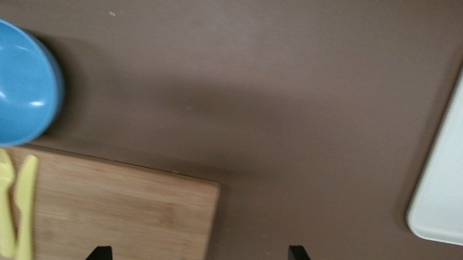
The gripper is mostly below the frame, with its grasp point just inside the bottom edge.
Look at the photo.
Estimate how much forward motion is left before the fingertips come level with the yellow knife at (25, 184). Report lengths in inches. 8.2 in
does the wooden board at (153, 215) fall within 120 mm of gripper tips no
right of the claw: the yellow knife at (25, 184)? no
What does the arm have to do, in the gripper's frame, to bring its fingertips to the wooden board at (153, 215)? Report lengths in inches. left: 3.0 in / down: 2.2 in / forward: 8.6 in
